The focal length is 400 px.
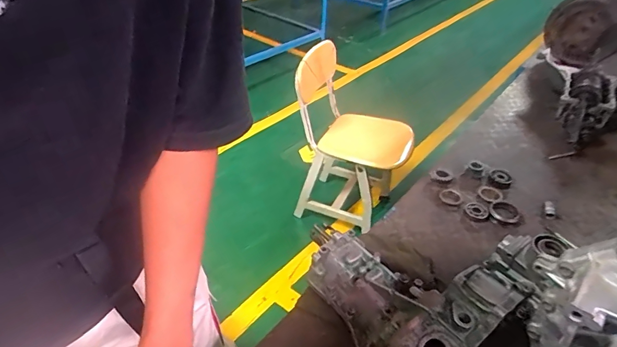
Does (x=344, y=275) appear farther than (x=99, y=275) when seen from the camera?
Yes

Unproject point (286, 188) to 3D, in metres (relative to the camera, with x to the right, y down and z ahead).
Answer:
(-0.122, 0.082, 2.247)

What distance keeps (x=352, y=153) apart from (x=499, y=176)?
2.589 feet

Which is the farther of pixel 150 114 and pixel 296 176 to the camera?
pixel 296 176

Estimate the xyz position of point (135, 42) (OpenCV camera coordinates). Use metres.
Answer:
(-0.128, -0.097, 0.296)

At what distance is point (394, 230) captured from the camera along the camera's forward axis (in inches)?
35.27

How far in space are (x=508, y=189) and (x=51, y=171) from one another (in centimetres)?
101.8

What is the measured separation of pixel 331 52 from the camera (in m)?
1.700

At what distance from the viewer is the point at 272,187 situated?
88.34 inches

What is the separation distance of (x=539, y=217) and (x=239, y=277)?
3.532 feet

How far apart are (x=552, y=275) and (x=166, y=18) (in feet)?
1.840

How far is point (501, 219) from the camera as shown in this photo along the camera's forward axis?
944 millimetres

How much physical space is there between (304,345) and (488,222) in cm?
53.7

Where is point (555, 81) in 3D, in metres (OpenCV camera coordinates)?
(0.908, -0.338, 1.474)

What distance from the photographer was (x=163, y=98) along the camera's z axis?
1.139 feet

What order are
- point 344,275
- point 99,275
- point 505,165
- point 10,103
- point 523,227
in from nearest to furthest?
1. point 10,103
2. point 99,275
3. point 344,275
4. point 523,227
5. point 505,165

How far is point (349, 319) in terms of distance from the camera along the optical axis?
0.706 m

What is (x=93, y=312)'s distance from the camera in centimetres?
49.2

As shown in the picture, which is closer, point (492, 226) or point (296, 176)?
point (492, 226)

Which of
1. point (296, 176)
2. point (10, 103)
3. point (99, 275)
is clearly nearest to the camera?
point (10, 103)

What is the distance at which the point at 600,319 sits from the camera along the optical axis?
1.415 ft

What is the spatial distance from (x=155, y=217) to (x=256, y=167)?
6.271 feet

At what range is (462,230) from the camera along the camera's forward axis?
36.05 inches
